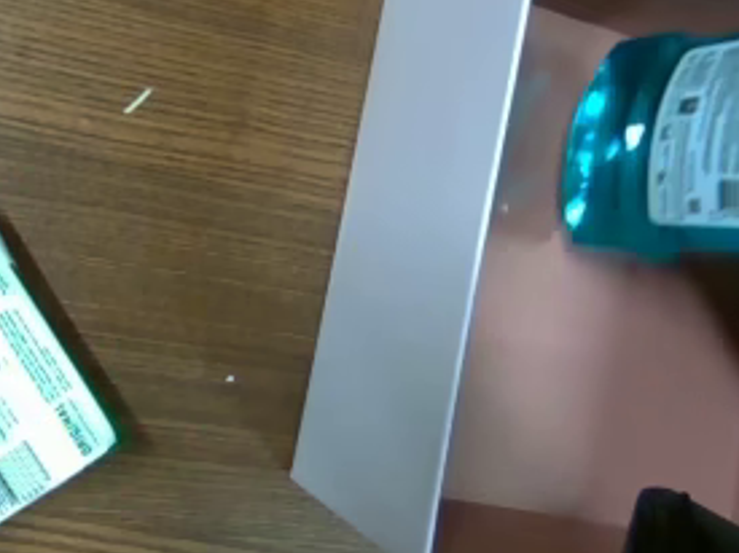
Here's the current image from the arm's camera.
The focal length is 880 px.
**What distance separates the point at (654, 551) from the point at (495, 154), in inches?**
~5.6 in

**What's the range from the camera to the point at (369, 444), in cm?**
~25.8 cm

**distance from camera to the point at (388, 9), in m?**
~0.309 m

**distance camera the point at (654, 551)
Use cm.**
~9.8 cm

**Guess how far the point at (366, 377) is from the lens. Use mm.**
~268 mm

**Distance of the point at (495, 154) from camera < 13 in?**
yep

